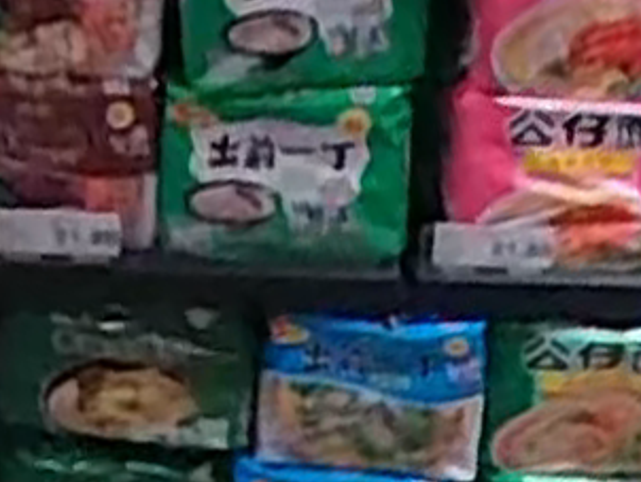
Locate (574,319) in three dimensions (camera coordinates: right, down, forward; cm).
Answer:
(18.4, 5.7, 114.6)

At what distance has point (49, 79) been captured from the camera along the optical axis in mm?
1112

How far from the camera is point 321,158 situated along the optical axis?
111.1 centimetres

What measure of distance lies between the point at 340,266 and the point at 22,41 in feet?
0.91

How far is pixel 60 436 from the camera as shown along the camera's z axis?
1.19m

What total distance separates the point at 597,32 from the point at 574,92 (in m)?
0.05

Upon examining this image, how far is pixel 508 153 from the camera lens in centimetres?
115.1

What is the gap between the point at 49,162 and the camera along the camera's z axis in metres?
1.12

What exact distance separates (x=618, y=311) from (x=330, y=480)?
253mm

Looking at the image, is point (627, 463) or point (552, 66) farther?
point (627, 463)

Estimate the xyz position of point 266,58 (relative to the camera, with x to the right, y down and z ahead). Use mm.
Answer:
(-37, -126, 1088)

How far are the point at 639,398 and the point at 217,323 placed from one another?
32.2cm

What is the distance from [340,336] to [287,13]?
0.788 ft

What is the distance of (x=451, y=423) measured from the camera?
3.869 feet

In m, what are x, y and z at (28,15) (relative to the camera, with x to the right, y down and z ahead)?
(-0.203, -0.157, 1.100)

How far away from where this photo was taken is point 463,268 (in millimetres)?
1145

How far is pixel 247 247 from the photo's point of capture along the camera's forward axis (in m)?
1.14

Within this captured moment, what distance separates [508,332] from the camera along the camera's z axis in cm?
114.3

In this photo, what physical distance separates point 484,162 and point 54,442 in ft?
1.26
